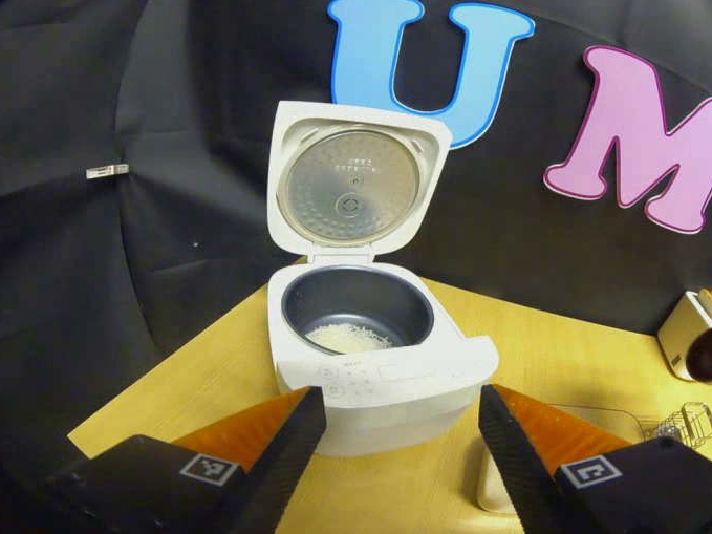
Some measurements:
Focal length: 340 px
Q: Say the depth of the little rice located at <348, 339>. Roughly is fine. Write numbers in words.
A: twenty-one inches
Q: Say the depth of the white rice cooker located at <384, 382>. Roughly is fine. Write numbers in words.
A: eleven inches
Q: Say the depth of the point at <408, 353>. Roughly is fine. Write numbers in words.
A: twelve inches
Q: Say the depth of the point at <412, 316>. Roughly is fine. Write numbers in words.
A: nineteen inches
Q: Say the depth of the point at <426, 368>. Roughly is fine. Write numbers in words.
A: twelve inches
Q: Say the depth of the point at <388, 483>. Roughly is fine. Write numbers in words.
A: thirteen inches
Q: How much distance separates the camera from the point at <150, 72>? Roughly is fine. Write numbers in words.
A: twenty inches
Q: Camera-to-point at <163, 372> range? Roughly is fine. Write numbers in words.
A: seventeen inches
